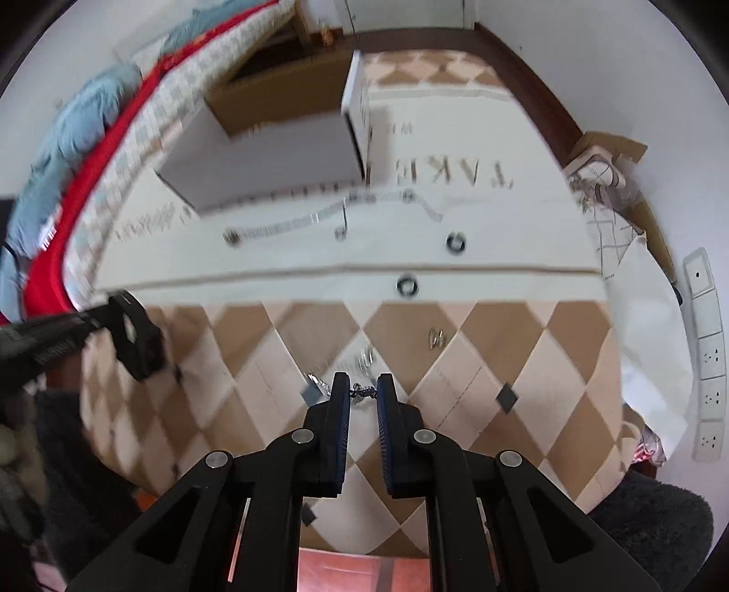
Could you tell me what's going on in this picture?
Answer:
A black two-fingered gripper is over a table with a brown and white diamond pattern, where small metallic pieces, dark rings, a chain and an open box are laid out.
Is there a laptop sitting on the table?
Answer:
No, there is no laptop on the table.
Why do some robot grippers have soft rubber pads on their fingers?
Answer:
Rubber pads add grip and help keep delicate objects from slipping or being damaged.
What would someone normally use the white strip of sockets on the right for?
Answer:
Plugging in electrical devices
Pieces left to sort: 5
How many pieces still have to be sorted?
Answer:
5 pieces
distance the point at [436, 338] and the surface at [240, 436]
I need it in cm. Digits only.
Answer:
14.6
